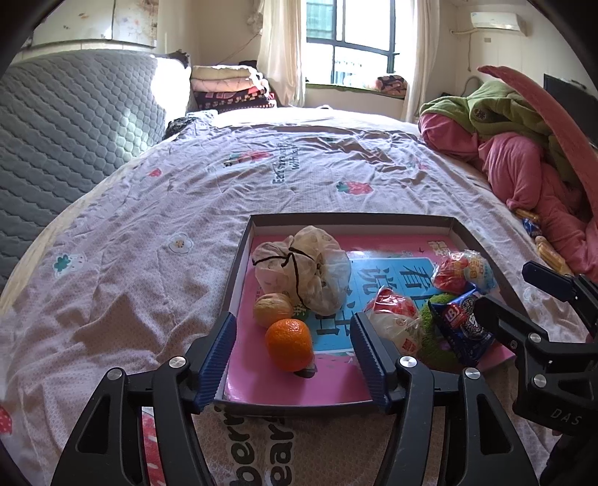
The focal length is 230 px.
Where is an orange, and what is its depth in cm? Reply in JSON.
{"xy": [289, 345], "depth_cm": 14.7}
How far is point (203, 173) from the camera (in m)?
0.440
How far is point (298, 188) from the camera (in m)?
0.398
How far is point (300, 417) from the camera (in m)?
0.130
